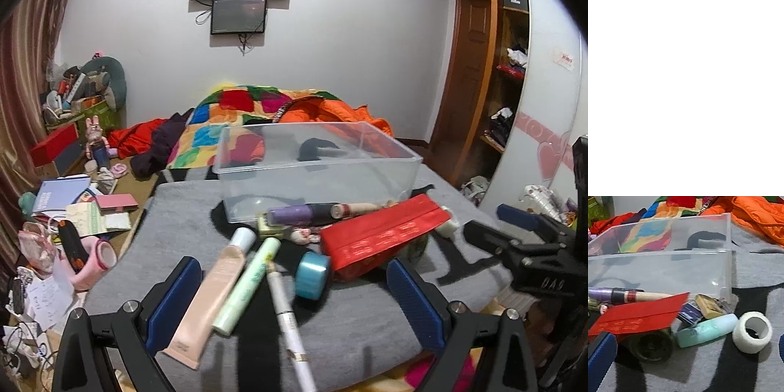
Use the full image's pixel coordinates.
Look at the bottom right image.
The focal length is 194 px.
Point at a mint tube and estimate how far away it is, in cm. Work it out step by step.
Location: (707, 330)
Edge pixels: (704, 321), (710, 341)
Apparent span = sqrt((710 - 704)**2 + (341 - 321)**2) = 21 px
Real span ~ 2.3 cm
Distance = focal length * real span / apparent span = 194 * 2.3 / 21 = 21.2 cm
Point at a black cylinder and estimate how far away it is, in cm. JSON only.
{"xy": [652, 346], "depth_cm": 16.8}
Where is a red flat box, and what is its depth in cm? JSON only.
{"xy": [638, 319], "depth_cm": 17.1}
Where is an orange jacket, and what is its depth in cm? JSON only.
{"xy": [766, 229], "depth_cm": 49.3}
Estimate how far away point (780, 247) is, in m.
0.48
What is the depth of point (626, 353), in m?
0.20
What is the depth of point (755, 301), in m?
0.24
